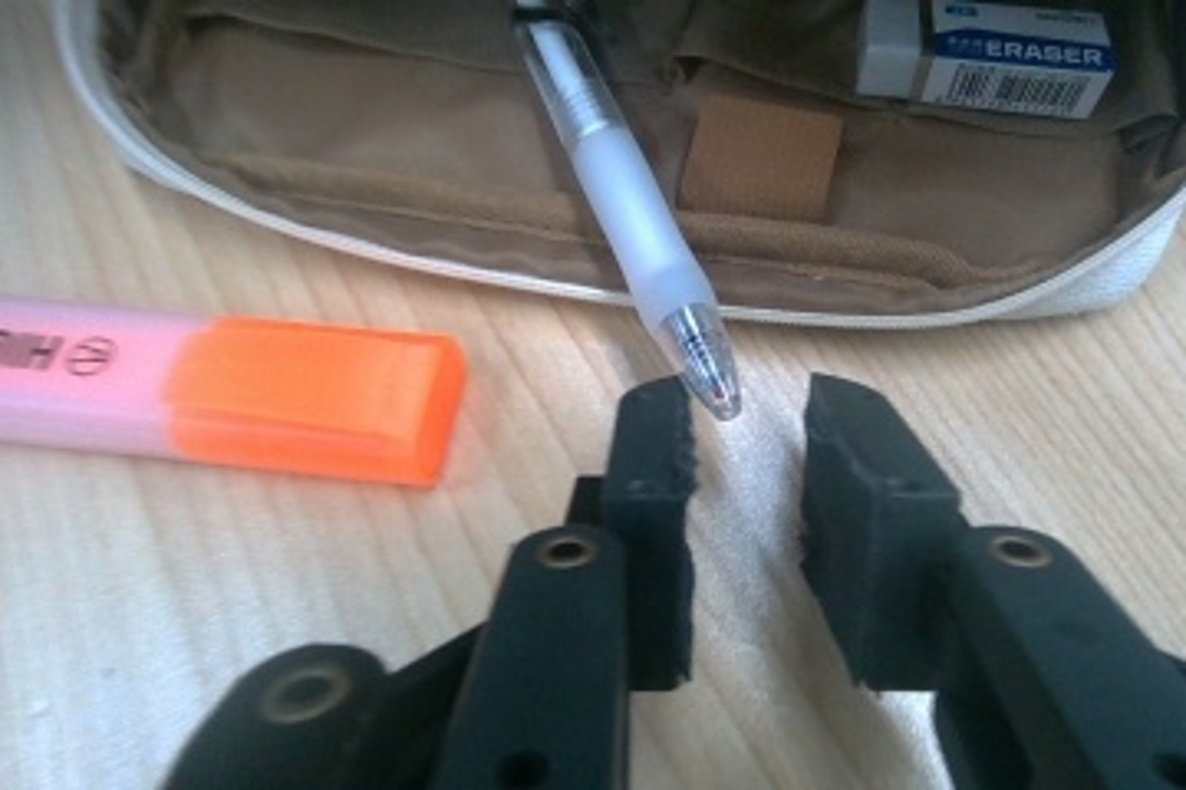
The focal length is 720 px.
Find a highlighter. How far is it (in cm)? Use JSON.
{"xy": [308, 399], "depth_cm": 10.8}
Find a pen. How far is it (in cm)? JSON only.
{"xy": [673, 294], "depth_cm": 9.4}
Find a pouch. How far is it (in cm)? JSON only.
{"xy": [337, 116], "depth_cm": 14.3}
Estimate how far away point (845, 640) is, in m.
0.077
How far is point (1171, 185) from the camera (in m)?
0.115
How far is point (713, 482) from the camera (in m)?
0.111
